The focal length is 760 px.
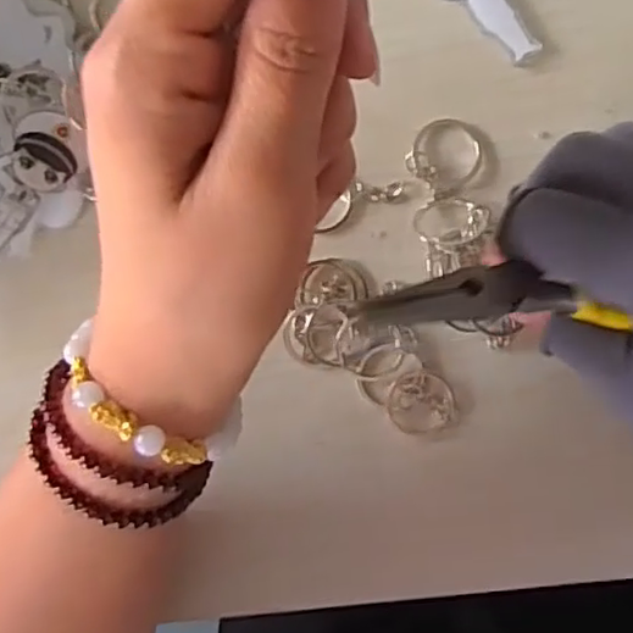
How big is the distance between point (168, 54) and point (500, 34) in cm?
15.1

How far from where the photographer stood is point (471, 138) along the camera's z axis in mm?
267

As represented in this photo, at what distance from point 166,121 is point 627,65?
0.587 feet

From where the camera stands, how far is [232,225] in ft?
0.52

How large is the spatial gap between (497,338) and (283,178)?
0.435 ft

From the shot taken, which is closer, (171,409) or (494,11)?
(171,409)

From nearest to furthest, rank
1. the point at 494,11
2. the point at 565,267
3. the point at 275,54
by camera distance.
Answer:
the point at 275,54 < the point at 565,267 < the point at 494,11

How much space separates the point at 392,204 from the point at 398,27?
0.06 metres

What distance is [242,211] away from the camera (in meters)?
0.16

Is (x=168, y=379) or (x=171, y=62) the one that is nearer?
(x=171, y=62)

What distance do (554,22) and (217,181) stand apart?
165 mm

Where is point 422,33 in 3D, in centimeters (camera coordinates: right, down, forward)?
(3.7, -10.0, 26.7)

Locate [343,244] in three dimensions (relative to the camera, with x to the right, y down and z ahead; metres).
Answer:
(0.010, -0.026, 0.271)

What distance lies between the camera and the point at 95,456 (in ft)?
0.63

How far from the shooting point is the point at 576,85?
262mm

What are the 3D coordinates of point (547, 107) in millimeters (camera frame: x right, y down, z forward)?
(81, -73, 264)

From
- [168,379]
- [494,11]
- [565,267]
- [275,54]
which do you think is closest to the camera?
[275,54]

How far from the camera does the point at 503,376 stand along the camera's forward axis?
0.27 meters

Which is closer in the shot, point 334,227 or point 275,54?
point 275,54

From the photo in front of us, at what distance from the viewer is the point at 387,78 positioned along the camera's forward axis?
26.8cm

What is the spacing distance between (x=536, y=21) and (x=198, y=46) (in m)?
0.15

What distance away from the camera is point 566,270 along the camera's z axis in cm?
20.2

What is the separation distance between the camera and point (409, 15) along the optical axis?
26.7 centimetres
